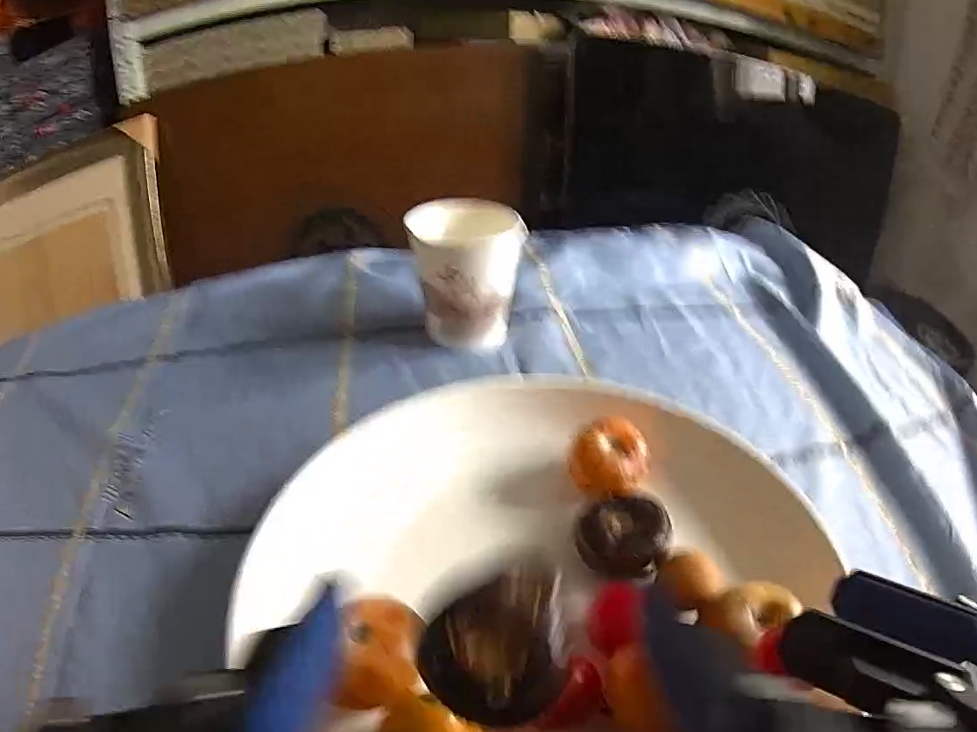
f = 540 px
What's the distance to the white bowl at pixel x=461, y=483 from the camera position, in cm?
26.2
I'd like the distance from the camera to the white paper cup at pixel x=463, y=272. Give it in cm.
31.4
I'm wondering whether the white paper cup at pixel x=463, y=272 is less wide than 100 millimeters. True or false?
True.
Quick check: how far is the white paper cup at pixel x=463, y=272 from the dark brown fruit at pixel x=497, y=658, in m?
0.258
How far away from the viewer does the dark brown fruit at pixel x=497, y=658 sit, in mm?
103
